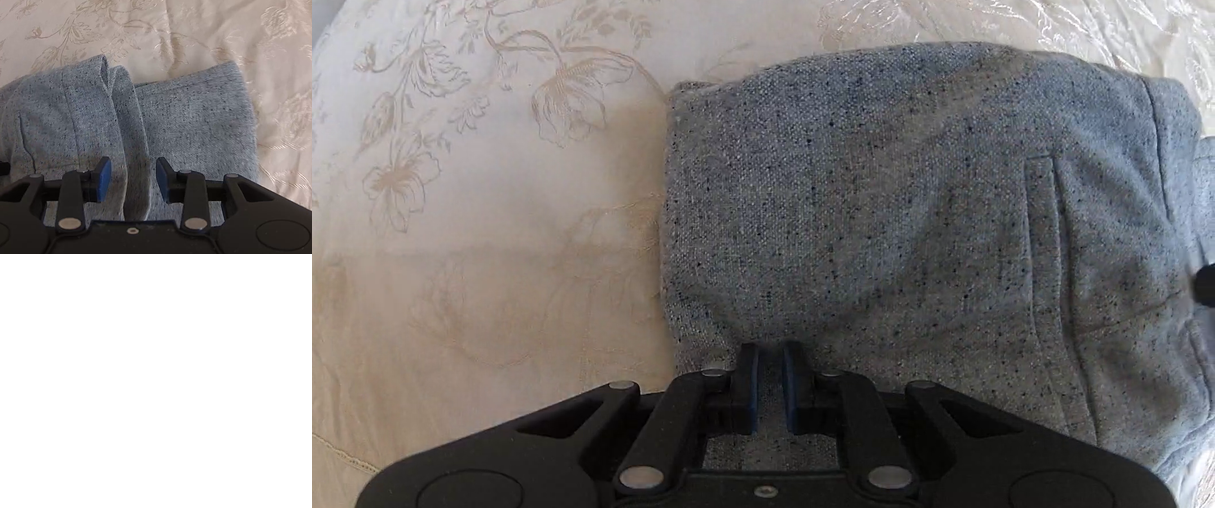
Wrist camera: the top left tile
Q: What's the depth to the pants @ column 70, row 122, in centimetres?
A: 17.3 centimetres
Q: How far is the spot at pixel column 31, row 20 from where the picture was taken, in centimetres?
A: 33.2 centimetres
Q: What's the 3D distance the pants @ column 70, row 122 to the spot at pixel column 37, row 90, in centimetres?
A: 5.2 centimetres
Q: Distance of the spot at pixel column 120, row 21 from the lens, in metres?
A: 0.272 metres
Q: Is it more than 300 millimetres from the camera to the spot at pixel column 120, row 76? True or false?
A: false
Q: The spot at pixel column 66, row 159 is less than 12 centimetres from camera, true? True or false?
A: false
